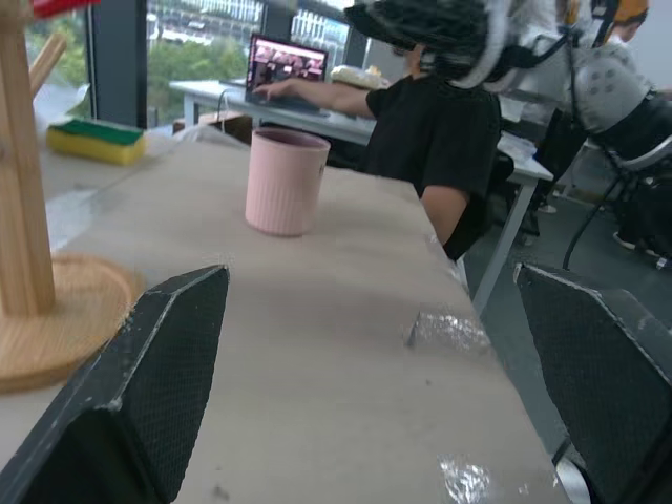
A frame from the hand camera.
Input: What's farther from the viewpoint: the surface at <404, 387> or the surface at <413, 298>? Answer in a sentence.
Output: Of the surface at <404, 387> and the surface at <413, 298>, the camera is farther from the surface at <413, 298>.
Input: how far between the surface at <307, 182> and the surface at <253, 188>
Answer in a sentence.
Output: The surface at <307, 182> and the surface at <253, 188> are 5.6 cm apart.
Input: Tell me the distance between the camera and the surface at <205, 300>. Answer in a sentence.
Output: Relative to the camera, the surface at <205, 300> sits at a depth of 8.6 cm.
Input: How far into the scene is the surface at <307, 182>, counting from the camera? Answer in a sentence.
Output: From where the picture was taken, the surface at <307, 182> is about 41.6 cm away.
